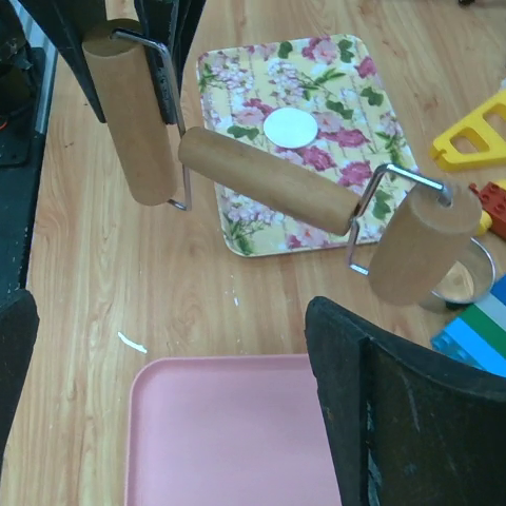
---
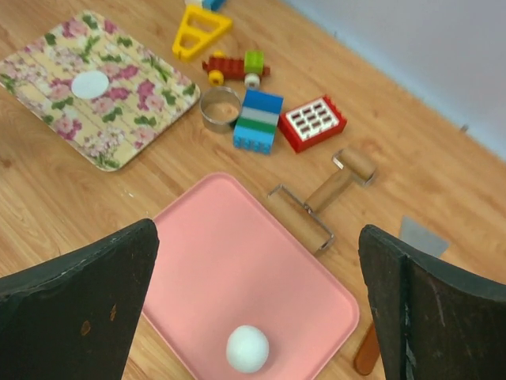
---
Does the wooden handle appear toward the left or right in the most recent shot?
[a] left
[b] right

b

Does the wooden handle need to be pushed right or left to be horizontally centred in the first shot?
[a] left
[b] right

b

